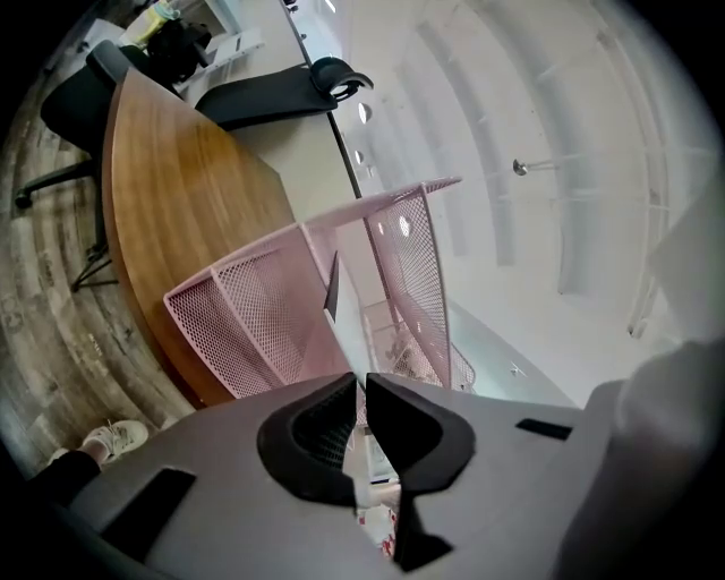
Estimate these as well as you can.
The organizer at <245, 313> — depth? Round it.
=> 12 centimeters
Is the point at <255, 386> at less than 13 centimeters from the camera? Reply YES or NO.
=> NO
